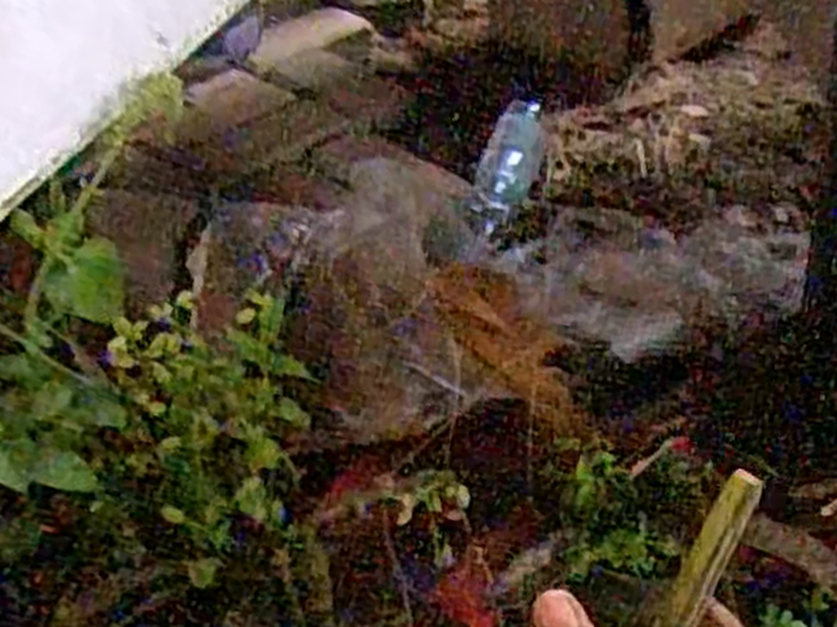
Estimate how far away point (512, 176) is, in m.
1.189
